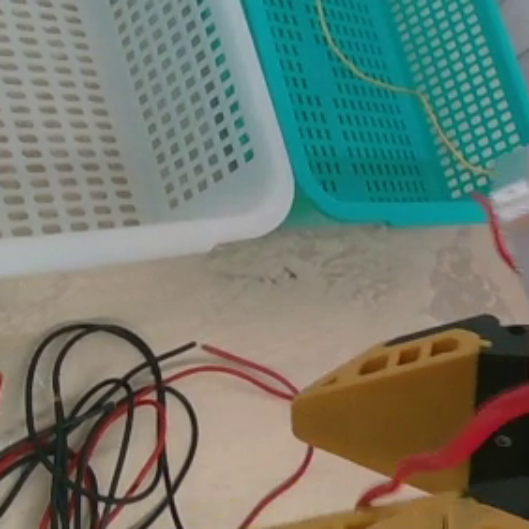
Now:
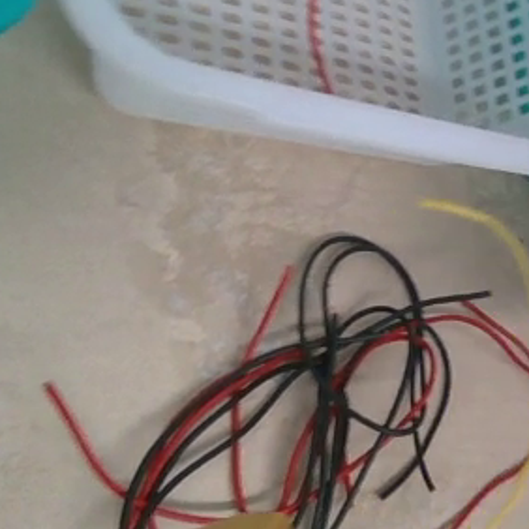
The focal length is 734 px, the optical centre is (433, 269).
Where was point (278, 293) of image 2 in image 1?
out of view
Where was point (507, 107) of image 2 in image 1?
[203, 177]
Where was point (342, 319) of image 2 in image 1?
[72, 403]
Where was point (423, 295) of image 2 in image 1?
[157, 354]
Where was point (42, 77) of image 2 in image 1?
out of view
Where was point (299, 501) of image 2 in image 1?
out of view
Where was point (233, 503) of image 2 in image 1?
out of view
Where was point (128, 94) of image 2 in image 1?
out of view
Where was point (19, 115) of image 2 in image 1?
out of view
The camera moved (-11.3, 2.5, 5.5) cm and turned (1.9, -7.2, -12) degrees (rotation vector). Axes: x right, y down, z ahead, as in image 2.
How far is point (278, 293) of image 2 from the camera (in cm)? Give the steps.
In image 1: out of view, so can't triangulate
Estimated depth ≈ 34.6 cm
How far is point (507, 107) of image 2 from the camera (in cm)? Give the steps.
In image 1: (203, 177)
Lens distortion: small
Corrected for the turn = (203, 177) rotated by (-1.9, 7.2, 12) degrees = (322, 169)
Parallax in x = 322 - 507 = -185 px
Pixels from centre = 322 - 433 = -111 px
Depth = (focal length · move right - pixels from centre · move ahead) / parallax = (734 · (-11.3) - (-111) · 5.5) / (-185) = (-8294.2 - (-610.5)) / (-185) = -7683.7 / (-185) = 41.5 cm
